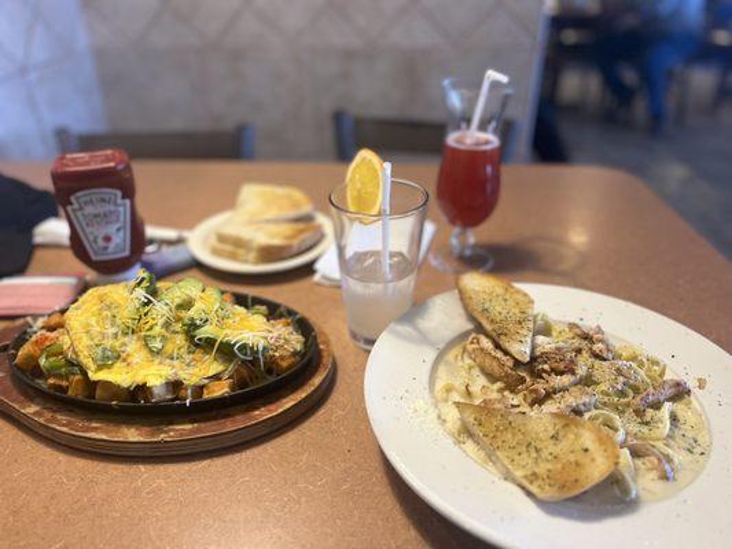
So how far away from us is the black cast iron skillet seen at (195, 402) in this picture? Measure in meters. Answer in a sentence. The camera sees the black cast iron skillet seen at (195, 402) at a depth of 0.645 m.
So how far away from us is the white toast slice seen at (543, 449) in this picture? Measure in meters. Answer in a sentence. The camera sees the white toast slice seen at (543, 449) at a depth of 0.587 m.
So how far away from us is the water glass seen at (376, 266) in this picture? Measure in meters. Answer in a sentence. The camera sees the water glass seen at (376, 266) at a depth of 0.746 m.
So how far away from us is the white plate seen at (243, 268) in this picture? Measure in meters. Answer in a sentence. The camera sees the white plate seen at (243, 268) at a depth of 0.854 m.
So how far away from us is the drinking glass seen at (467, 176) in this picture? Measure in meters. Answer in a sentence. The camera sees the drinking glass seen at (467, 176) at a depth of 0.855 m.
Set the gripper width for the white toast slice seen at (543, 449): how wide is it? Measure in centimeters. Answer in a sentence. Measured across, the white toast slice seen at (543, 449) comes to 5.6 cm.
